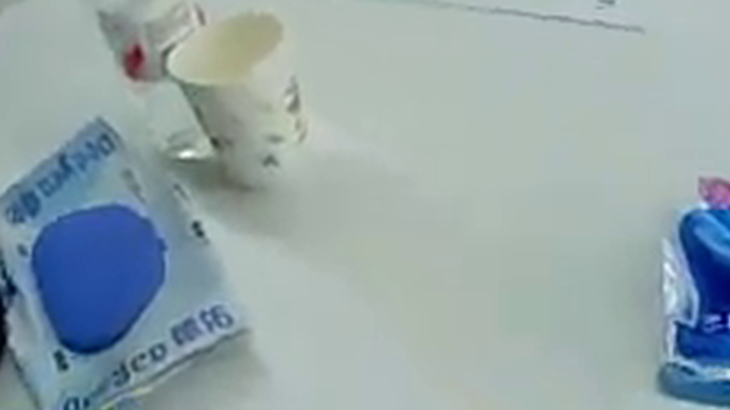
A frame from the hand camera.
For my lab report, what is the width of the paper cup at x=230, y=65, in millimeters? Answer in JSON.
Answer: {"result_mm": 53}
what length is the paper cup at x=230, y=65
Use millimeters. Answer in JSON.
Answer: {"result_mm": 91}
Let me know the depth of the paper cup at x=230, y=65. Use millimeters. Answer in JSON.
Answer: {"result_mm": 363}
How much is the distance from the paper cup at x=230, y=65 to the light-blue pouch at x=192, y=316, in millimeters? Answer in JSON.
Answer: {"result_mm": 139}
